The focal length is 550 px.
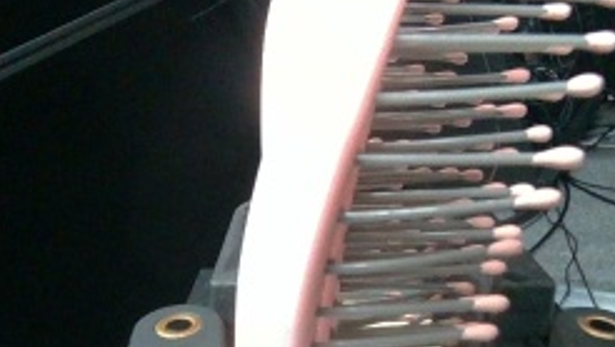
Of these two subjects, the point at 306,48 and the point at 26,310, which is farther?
the point at 26,310

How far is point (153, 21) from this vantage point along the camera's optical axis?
122.4 cm

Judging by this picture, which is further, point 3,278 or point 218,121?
point 218,121

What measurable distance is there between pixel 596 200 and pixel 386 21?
1668 mm

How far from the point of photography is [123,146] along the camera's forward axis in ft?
3.89

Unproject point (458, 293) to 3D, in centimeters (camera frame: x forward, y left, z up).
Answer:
(7.5, -2.1, -1.7)

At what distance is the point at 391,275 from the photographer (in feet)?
0.24

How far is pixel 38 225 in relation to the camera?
1.07 meters

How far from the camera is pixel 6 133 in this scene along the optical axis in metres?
1.02

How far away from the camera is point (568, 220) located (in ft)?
4.90

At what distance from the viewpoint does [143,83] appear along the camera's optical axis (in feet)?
3.98

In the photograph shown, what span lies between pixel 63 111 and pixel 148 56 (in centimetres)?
23.0

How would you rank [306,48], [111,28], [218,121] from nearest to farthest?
[306,48], [111,28], [218,121]

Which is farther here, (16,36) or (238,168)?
(238,168)

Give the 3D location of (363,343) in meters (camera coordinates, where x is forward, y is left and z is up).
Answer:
(0.072, -0.008, -0.023)

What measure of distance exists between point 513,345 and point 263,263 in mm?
39

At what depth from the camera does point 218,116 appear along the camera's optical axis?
4.435ft

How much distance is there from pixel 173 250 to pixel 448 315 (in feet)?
4.12

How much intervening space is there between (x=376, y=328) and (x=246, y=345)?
1.9 centimetres

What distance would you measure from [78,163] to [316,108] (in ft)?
3.79

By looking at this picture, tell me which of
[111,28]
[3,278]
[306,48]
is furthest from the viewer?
[111,28]

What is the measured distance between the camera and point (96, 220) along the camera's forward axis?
1.15m

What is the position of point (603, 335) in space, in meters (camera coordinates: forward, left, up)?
(0.071, -0.039, -0.022)
